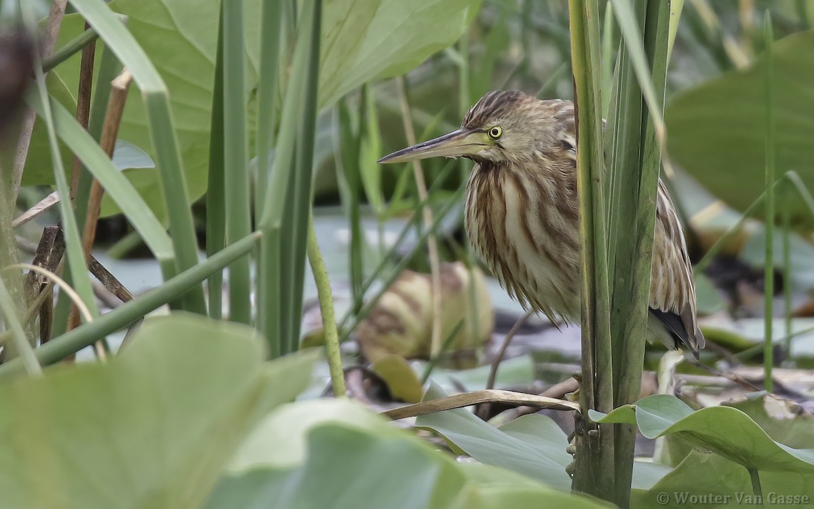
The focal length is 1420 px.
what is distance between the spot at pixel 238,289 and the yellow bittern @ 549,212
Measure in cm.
Around 31.0 cm.
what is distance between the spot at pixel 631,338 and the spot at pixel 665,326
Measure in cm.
Around 29.5 cm.
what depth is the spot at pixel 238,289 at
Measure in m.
0.469 m from the camera.
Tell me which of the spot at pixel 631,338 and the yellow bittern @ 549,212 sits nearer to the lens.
The spot at pixel 631,338, I think.
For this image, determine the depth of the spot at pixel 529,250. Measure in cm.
It's about 77.2 cm away.
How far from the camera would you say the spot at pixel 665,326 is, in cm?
Its depth is about 80.6 cm.
